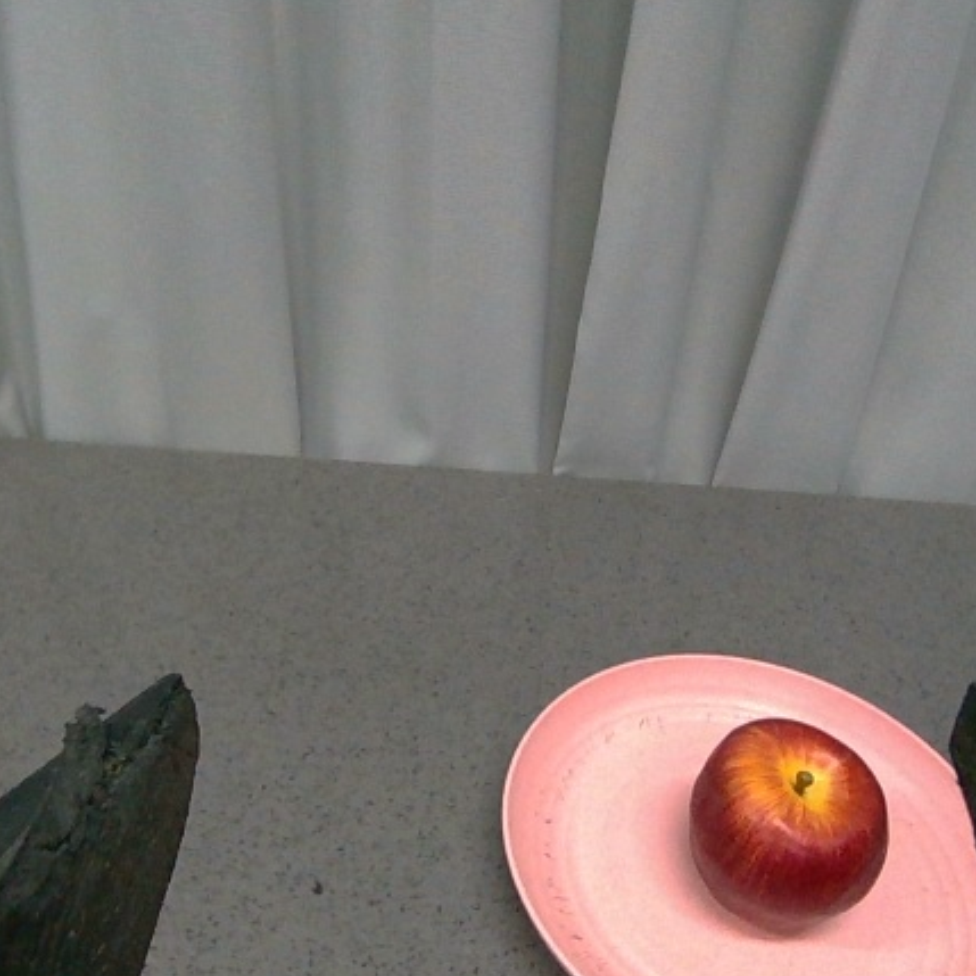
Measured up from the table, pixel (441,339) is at 107 mm.
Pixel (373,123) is 252 mm above the table.
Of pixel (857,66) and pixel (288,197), pixel (288,197) is lower.
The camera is 350 mm above the table.
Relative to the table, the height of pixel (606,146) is 246 mm.
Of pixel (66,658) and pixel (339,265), pixel (339,265) is higher.
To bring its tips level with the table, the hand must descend 279 mm.
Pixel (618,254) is 181 mm above the table.
